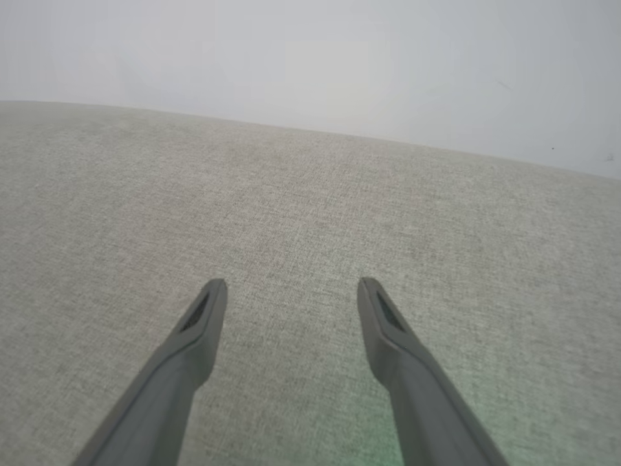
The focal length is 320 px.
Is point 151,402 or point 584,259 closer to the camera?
point 151,402

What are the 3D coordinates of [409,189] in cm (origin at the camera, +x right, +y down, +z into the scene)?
(6.4, -2.8, 21.5)

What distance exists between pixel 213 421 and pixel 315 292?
0.209 feet

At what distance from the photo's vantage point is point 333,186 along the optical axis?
21.1cm

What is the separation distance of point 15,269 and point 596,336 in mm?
263

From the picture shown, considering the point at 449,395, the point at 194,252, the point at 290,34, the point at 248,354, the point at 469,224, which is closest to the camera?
the point at 449,395

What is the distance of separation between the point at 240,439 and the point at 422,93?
421 mm

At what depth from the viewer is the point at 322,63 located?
41.1 centimetres

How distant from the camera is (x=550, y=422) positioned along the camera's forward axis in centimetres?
11.1

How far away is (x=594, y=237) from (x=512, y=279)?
7.4 cm

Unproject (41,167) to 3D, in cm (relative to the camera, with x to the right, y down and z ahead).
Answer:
(-19.8, -4.9, 21.9)

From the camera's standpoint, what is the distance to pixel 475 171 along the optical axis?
0.244 metres

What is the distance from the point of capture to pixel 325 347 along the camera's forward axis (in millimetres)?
125

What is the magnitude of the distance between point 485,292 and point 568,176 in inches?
6.83

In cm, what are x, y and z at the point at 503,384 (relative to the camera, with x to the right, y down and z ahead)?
(6.9, 5.4, 11.9)

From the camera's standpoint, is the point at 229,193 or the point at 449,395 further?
the point at 229,193

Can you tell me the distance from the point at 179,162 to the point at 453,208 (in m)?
0.187

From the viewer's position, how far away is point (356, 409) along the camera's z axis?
0.110m

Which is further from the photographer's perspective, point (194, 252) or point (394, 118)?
point (394, 118)

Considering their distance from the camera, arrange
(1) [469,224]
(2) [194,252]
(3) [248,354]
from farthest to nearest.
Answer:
(1) [469,224], (2) [194,252], (3) [248,354]

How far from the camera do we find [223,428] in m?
0.103

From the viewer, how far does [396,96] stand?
16.47 inches

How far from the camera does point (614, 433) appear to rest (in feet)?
0.358
